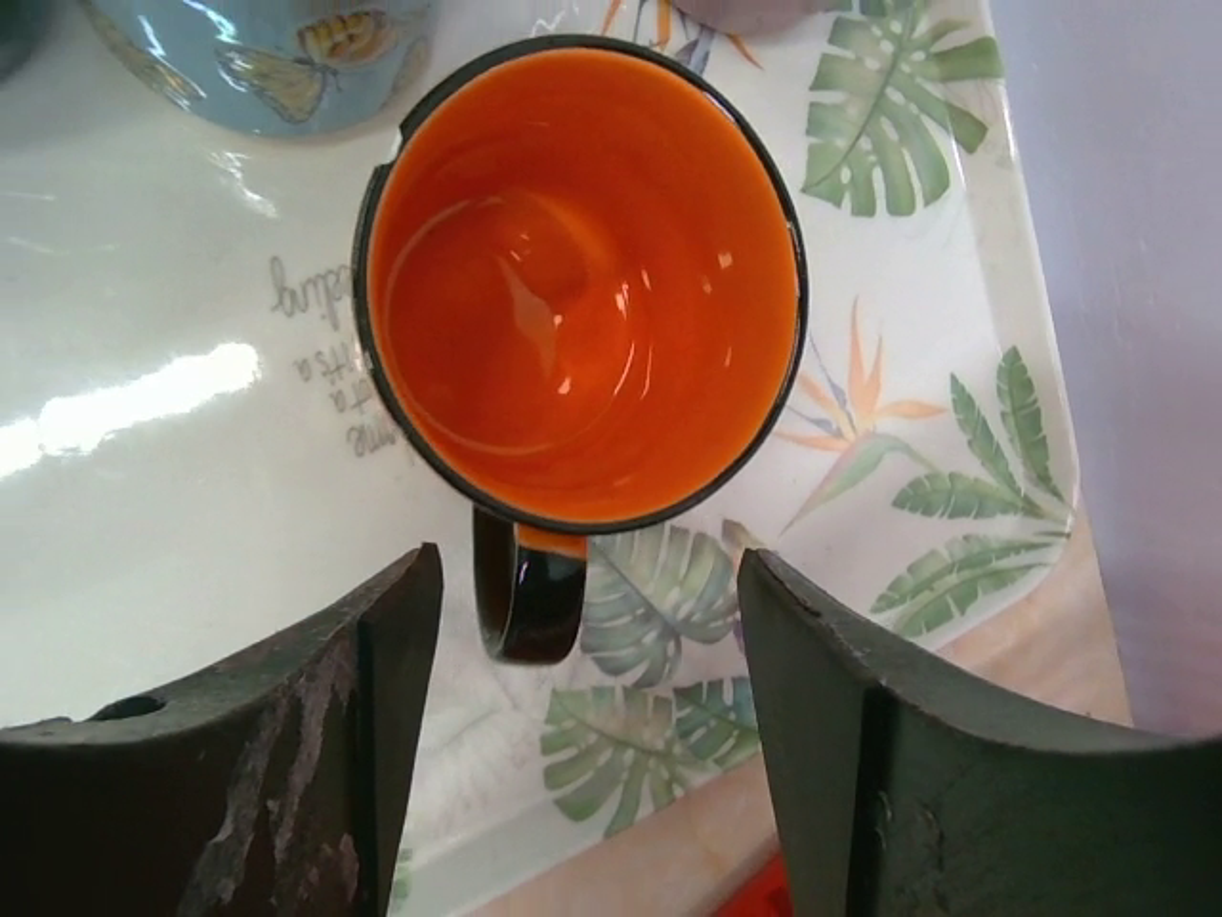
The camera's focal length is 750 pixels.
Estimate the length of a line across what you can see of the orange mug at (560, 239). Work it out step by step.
Physical size ≈ 8.7 cm
Edge pixels: (484, 57), (676, 514)
Size in pixels = √((676 − 484)² + (514 − 57)²) = 496 px
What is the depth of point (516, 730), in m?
0.231
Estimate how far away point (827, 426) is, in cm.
25.9
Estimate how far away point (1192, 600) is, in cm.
30.2
